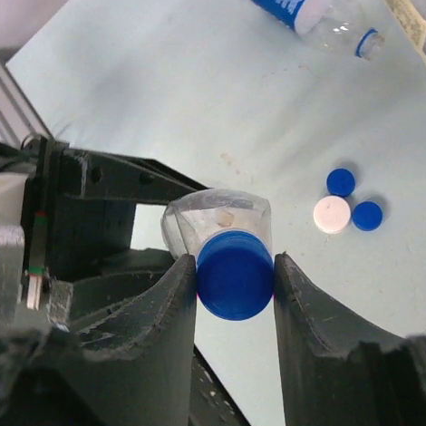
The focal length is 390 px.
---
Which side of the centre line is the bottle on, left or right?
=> Right
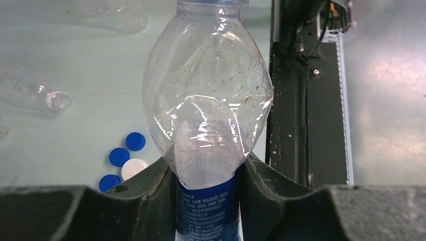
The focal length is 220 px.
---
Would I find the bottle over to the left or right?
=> Left
